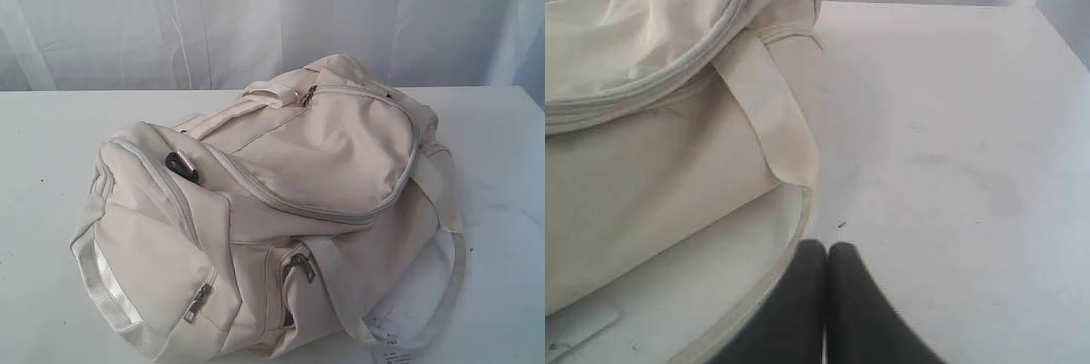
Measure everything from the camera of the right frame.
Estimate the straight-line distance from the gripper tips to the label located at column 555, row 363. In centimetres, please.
roughly 22.9 centimetres

